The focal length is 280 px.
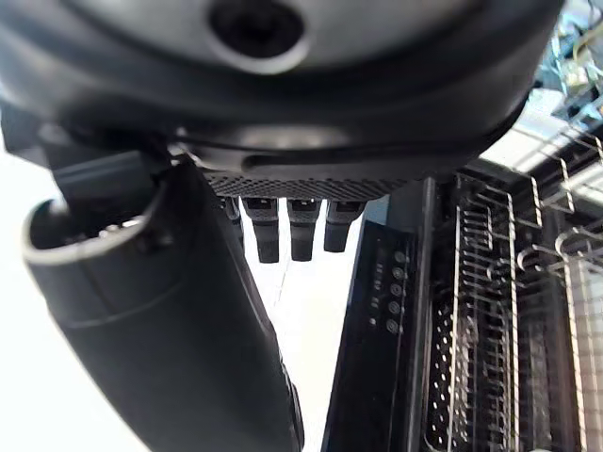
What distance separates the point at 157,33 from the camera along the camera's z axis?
3.7cm

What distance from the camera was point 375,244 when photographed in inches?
16.78

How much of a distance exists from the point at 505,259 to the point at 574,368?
17.7cm

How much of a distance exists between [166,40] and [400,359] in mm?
428

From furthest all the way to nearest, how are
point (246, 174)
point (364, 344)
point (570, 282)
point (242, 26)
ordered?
1. point (570, 282)
2. point (364, 344)
3. point (246, 174)
4. point (242, 26)

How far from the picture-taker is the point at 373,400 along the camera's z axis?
355 millimetres

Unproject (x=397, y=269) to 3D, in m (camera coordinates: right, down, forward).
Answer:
(0.146, 0.051, 0.429)

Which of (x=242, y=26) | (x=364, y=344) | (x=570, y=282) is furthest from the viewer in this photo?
(x=570, y=282)

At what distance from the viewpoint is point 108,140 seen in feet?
0.17

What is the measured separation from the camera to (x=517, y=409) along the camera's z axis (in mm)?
414

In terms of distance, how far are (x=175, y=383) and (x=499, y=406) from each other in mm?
533

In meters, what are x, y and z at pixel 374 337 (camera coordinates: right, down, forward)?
(0.100, 0.137, 0.383)

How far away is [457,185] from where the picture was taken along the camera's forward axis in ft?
1.68

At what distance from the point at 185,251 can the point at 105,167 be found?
20 mm

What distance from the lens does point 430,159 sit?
60 mm

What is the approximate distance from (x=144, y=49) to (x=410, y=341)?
0.43 meters

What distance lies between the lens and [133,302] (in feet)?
0.17

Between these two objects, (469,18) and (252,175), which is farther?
(252,175)

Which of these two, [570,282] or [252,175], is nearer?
[252,175]

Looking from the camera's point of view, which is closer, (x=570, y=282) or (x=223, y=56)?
(x=223, y=56)

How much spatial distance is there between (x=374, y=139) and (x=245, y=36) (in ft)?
0.09

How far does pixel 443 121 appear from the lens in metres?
0.05

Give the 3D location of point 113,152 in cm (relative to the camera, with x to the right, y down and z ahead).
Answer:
(-3.3, -1.5, 5.0)
